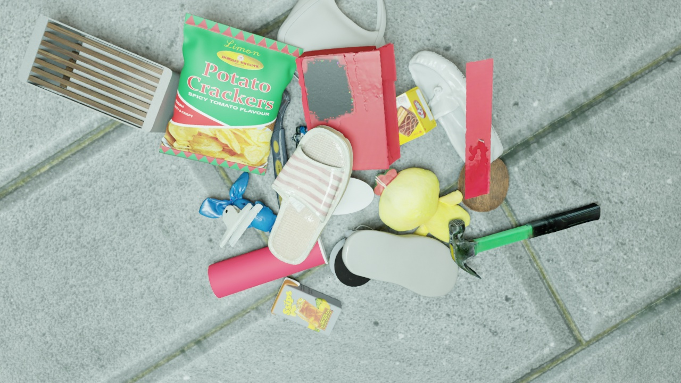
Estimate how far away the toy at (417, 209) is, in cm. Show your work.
Edges: (379, 196), (470, 217)
Real size ≈ 17.9 cm
Size in pixels = √((470 - 379)² + (217 - 196)²) = 93 px
Focal length ≈ 490 px
Depth = focal length · real size / size in pixels = 490 · 17.9 / 93 = 94.3 cm
